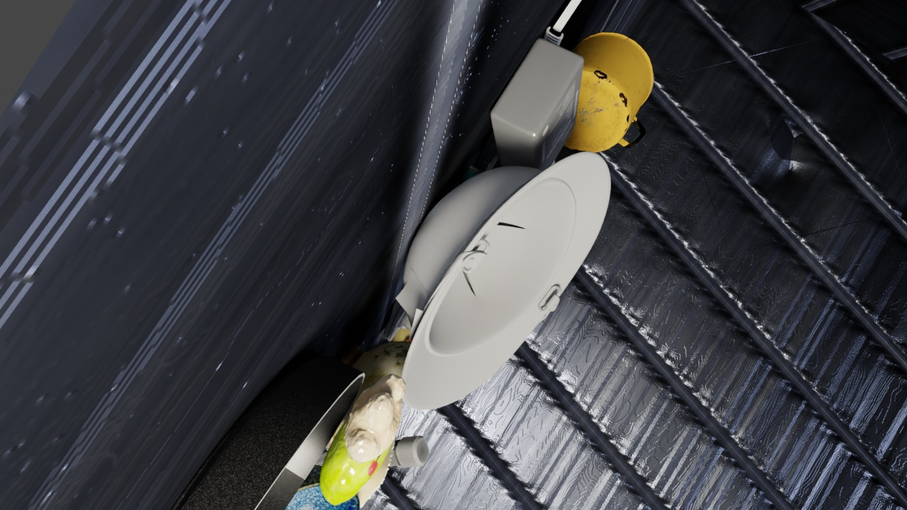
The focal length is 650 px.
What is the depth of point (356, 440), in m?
0.484
